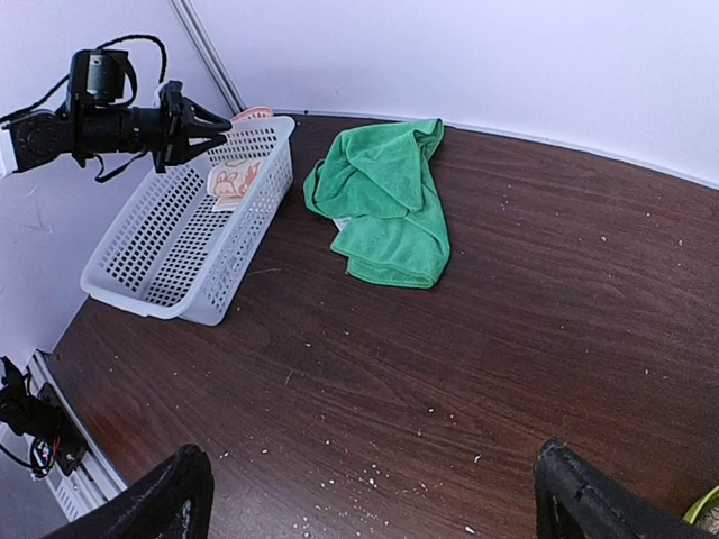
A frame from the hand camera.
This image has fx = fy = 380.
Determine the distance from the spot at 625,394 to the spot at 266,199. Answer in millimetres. approximately 506 mm
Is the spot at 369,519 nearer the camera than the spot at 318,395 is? yes
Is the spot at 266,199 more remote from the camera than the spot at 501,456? yes
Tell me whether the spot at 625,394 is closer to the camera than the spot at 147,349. yes
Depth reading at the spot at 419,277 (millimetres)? approximately 437 mm
